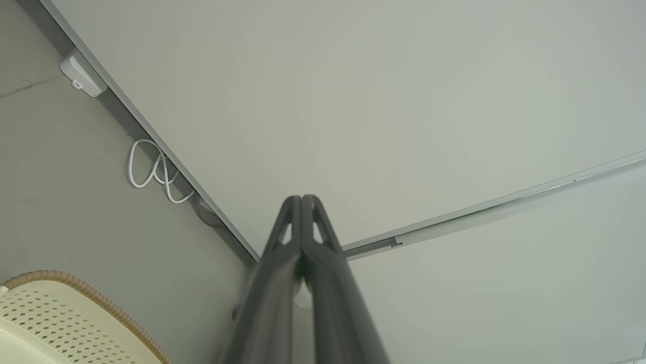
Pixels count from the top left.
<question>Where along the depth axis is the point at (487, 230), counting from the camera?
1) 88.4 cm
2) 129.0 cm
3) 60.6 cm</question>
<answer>1) 88.4 cm</answer>
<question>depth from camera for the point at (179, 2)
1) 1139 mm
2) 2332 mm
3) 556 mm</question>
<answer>3) 556 mm</answer>
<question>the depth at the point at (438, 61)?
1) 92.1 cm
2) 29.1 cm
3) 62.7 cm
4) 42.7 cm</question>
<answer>3) 62.7 cm</answer>
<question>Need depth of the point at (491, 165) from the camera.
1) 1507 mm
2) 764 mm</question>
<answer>2) 764 mm</answer>
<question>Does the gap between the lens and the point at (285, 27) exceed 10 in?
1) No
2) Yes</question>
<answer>2) Yes</answer>
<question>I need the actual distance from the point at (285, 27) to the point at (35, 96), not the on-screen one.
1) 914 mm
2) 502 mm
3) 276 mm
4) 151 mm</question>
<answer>2) 502 mm</answer>
